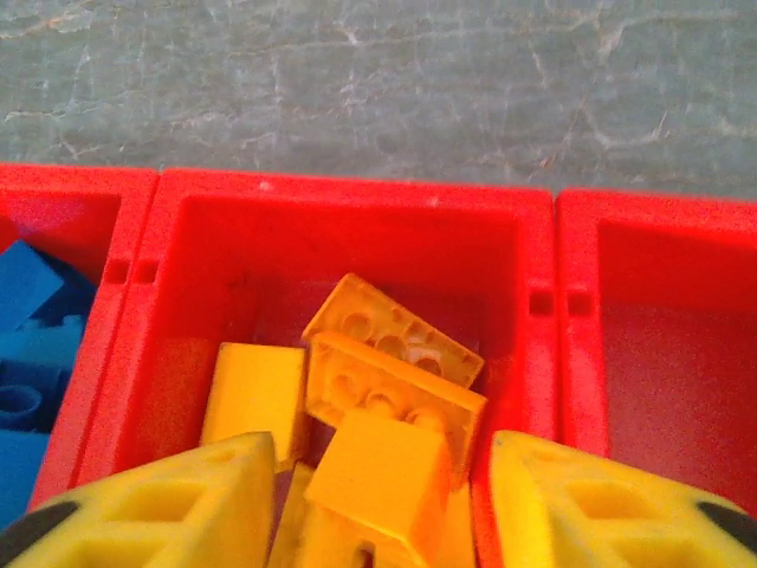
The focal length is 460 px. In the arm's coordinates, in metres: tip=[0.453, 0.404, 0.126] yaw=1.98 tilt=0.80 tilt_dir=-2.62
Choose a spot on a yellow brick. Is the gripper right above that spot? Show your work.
Yellow brick: at (258, 379)
Going straight down, the gripper lands at: (401, 450)
Offset right in the image ≈ -0.052 m
Offset up in the image ≈ 0.024 m
Image right, in the arm's axes = (cos(yaw), sin(yaw)) = (cos(1.98), sin(1.98)) = (-0.398, 0.917)
Image up, in the arm's axes = (-sin(yaw), cos(yaw)) = (-0.917, -0.398)
Move = offset right × image right + offset up × image up = -0.052 × (-0.398, 0.917) + 0.024 × (-0.917, -0.398) = (-0.001, -0.057) m
Target = tip + move = (0.453, 0.404) + (-0.001, -0.057) = (0.452, 0.347) m
Length of the move = √((-0.001)² + (-0.057)²) = 0.057 m
Lined up (within 0.02 m)? 0.057 ≥ 0.02, so no
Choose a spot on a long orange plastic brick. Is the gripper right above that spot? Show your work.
Long orange plastic brick: at (356, 310)
Going straight down, the gripper lands at: (401, 450)
Offset right in the image ≈ -0.018 m
Offset up in the image ≈ 0.051 m
Image right, in the arm's axes = (cos(yaw), sin(yaw)) = (cos(1.98), sin(1.98)) = (-0.398, 0.917)
Image up, in the arm's axes = (-sin(yaw), cos(yaw)) = (-0.917, -0.398)
Move = offset right × image right + offset up × image up = -0.018 × (-0.398, 0.917) + 0.051 × (-0.917, -0.398) = (-0.040, -0.037) m
Target = tip + move = (0.453, 0.404) + (-0.040, -0.037) = (0.413, 0.367) m
Length of the move = √((-0.040)² + (-0.037)²) = 0.054 m
Lined up (within 0.02 m)? 0.054 ≥ 0.02, so no
